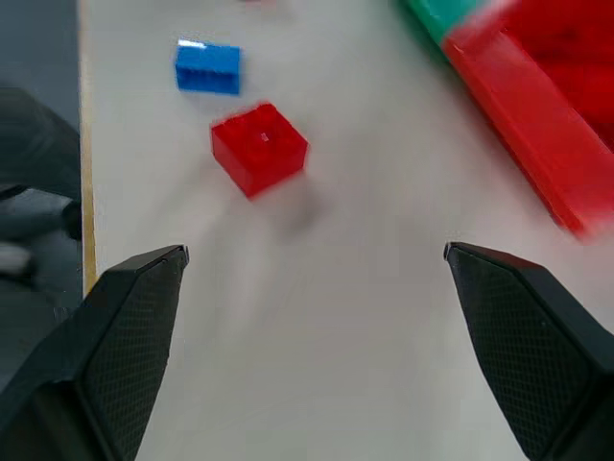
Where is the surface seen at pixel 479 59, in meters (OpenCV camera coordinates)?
(0.096, -0.090, 0.203)

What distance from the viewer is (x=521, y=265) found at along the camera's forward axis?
0.253 feet

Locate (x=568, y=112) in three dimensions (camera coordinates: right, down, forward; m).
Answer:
(0.136, -0.058, 0.192)

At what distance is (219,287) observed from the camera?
0.153 metres

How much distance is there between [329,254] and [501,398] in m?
0.100

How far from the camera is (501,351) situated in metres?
0.077

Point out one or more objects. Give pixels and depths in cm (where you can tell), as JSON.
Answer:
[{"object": "red block", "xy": [258, 148], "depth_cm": 16.9}, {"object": "red bin", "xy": [546, 115]}, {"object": "blue block", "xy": [208, 67], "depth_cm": 19.5}]

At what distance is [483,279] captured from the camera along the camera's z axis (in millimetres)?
85

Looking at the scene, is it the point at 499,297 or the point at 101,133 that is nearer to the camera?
the point at 499,297

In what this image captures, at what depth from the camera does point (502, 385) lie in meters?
0.076

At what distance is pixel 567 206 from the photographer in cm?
17.0

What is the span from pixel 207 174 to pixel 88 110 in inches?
2.84

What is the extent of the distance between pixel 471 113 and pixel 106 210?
8.00 inches

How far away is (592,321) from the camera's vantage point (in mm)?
63

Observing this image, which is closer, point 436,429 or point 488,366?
point 488,366

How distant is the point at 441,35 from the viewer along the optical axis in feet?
0.706

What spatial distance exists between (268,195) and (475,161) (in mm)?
115

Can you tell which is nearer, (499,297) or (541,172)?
(499,297)
